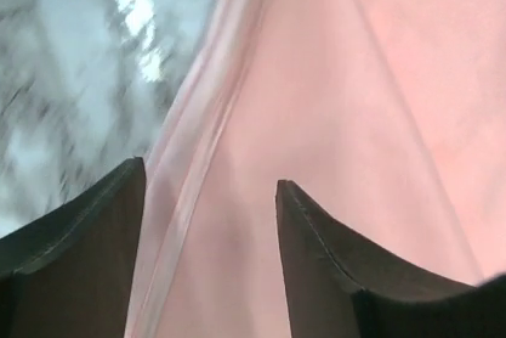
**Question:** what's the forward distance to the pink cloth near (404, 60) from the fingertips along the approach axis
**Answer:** Approximately 6.8 cm.

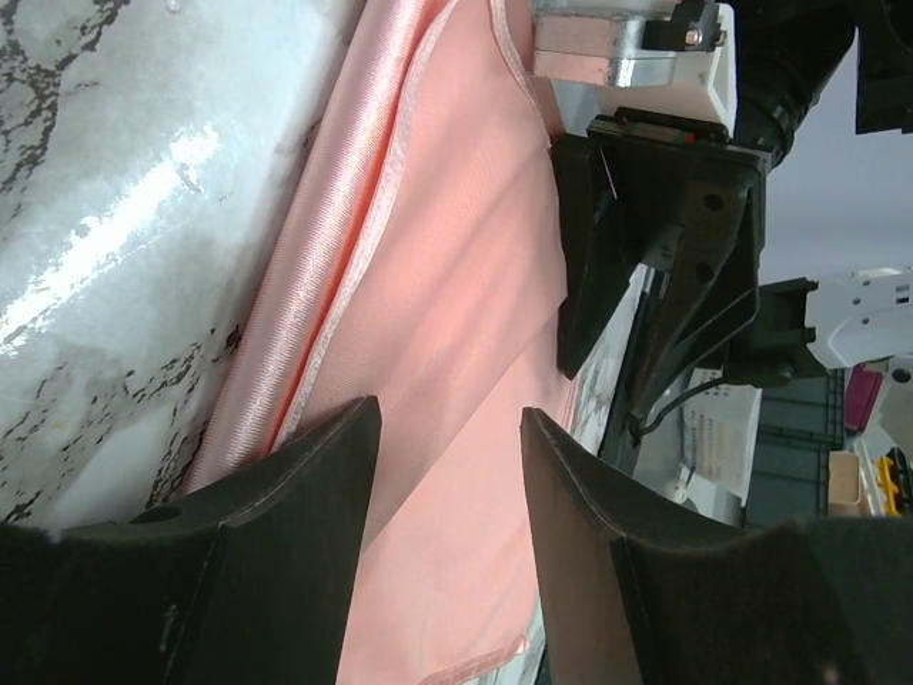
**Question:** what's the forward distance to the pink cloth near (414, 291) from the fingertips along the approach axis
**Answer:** Approximately 3.7 cm.

